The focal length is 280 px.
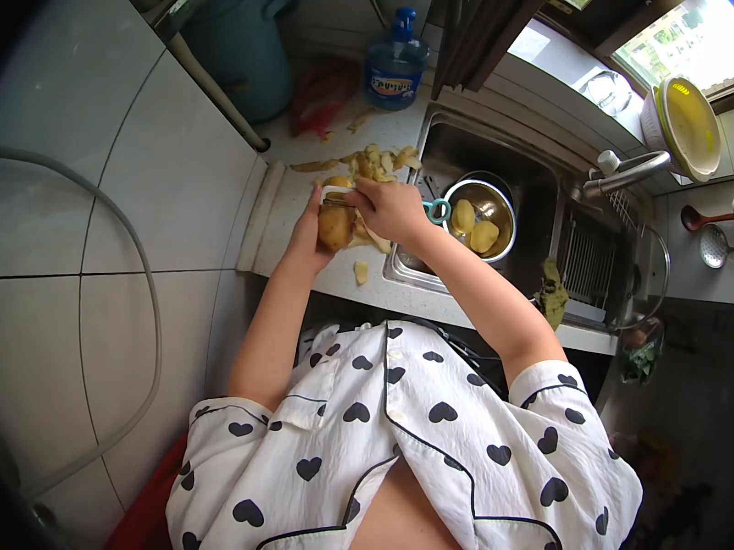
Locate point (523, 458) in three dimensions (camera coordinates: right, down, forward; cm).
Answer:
(11.8, 14.4, 15.8)

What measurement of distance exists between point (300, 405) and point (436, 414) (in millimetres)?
125

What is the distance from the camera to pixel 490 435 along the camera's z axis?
0.192m

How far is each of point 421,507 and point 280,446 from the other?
12.4cm

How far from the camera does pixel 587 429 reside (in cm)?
15.4

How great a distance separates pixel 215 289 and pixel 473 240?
61.4cm

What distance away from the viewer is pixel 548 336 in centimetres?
26.6

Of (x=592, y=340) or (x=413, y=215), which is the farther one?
(x=592, y=340)

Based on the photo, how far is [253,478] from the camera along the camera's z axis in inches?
6.37

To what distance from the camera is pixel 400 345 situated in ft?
1.079

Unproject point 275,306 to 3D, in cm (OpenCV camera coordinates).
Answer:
(-11.7, 4.1, 34.9)

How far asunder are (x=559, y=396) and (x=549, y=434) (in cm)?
4.3

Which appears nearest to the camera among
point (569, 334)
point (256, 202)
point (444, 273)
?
point (444, 273)

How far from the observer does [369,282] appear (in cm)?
55.7

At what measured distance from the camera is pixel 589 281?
0.689 meters

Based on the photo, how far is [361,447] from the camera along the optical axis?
0.193 m

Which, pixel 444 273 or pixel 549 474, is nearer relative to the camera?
pixel 549 474

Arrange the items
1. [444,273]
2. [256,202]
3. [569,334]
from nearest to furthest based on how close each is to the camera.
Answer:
[444,273] < [256,202] < [569,334]

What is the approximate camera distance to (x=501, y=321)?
0.294 meters

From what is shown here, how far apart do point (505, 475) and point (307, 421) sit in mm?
173

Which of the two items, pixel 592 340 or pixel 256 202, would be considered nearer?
pixel 256 202

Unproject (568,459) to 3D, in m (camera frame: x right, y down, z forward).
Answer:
(0.149, 0.143, 0.137)

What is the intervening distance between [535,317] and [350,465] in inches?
9.79
